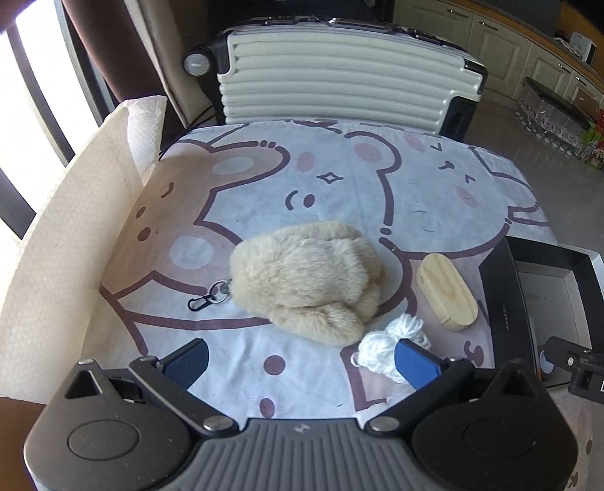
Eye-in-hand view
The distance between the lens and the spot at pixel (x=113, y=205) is 32.3 centimeters.
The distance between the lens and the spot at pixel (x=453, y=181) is 40.0 centimeters.
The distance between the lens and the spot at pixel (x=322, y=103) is 43.4 centimeters.
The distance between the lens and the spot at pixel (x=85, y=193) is 25.2 centimeters.
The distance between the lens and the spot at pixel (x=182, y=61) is 34.7 centimeters.
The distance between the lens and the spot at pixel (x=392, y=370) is 23.4 centimeters.
